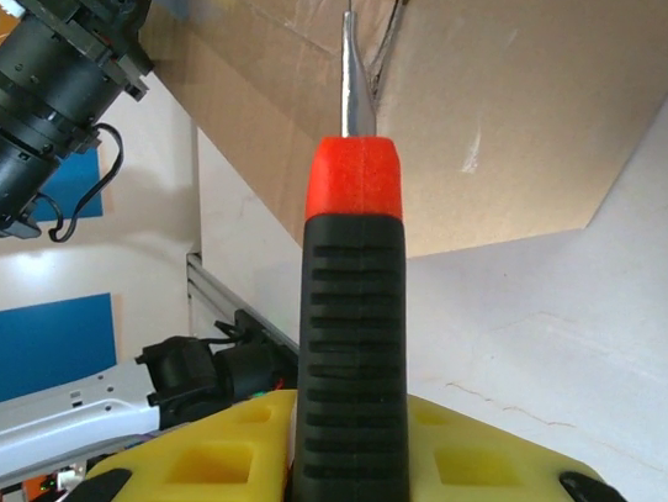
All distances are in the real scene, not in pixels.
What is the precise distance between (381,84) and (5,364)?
0.78 m

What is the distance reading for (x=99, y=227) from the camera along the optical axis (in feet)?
2.39

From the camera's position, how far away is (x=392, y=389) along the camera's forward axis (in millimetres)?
62

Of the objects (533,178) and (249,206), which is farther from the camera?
(249,206)

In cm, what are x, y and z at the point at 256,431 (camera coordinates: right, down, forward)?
(-1.2, 2.8, 7.5)

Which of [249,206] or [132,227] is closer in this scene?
[249,206]

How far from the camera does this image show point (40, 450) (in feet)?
1.39

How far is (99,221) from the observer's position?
2.377ft

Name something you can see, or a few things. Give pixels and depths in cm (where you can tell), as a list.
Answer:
- thin metal blade (350, 72)
- cutter (346, 354): 6.3 cm

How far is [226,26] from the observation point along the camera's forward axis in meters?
0.19

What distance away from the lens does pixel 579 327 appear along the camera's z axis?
0.854ft

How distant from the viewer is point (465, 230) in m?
0.19

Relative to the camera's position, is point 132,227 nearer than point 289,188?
No

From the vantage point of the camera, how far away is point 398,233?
68 mm

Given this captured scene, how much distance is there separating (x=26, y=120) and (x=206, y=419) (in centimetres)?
23.8

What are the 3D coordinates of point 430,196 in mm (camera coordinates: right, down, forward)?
(33, -18, 163)

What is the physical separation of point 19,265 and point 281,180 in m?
0.66

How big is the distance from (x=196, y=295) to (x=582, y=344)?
65.2 centimetres
